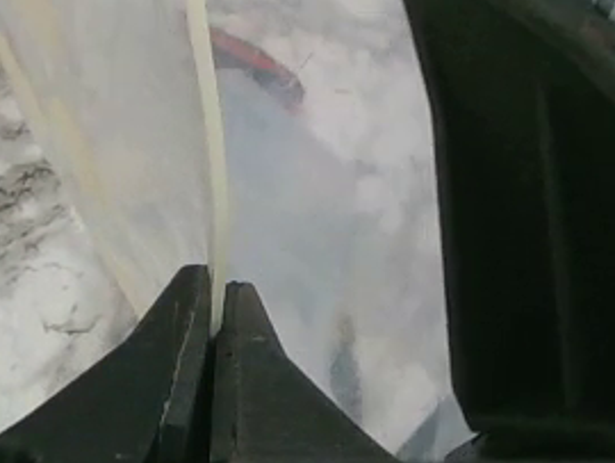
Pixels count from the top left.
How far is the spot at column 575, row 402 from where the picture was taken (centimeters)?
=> 12.9
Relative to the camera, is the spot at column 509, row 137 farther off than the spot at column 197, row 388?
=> yes
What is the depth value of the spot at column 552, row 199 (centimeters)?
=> 13.1
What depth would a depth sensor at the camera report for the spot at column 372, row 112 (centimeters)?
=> 64.3
